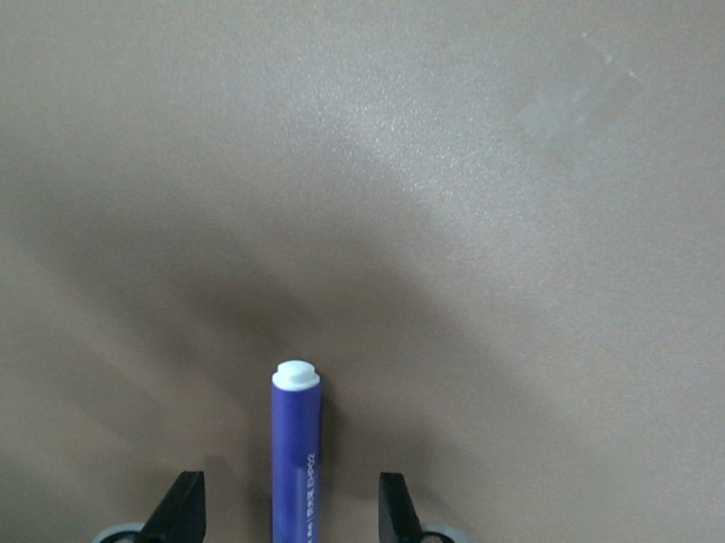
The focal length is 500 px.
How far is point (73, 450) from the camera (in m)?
0.17
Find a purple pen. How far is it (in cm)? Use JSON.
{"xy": [294, 490], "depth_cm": 15.7}
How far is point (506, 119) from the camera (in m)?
0.14
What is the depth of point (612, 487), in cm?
16.1
